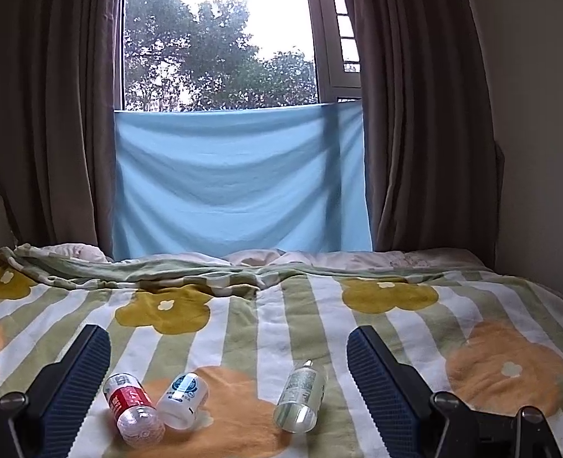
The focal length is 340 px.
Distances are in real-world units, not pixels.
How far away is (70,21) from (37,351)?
1214 millimetres

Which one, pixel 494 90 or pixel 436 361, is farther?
pixel 494 90

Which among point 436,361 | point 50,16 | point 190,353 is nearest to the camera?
point 436,361

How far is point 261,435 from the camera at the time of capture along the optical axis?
0.418 metres

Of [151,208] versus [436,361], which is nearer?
[436,361]

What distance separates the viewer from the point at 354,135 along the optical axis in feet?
4.511

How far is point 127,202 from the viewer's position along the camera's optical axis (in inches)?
52.87

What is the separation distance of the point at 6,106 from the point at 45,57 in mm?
276

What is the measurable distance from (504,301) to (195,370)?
0.689 m

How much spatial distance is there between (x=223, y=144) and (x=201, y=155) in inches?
3.82

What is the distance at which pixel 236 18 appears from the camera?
1284 millimetres

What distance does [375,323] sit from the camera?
690mm

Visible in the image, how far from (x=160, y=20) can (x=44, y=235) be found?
108.0cm

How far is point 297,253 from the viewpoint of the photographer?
3.719 feet

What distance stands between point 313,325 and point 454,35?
126.9cm

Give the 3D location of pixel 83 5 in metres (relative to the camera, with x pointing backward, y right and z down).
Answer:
(-0.973, -0.739, -0.913)

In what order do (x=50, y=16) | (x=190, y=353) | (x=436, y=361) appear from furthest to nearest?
1. (x=50, y=16)
2. (x=190, y=353)
3. (x=436, y=361)

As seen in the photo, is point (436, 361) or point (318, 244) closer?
point (436, 361)

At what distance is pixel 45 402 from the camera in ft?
0.202

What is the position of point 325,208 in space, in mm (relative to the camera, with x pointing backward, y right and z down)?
(-1424, 186, -87)

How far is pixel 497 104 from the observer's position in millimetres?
1089

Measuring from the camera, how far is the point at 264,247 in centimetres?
141.4

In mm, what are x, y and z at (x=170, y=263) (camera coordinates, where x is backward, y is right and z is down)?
(-976, -328, 102)
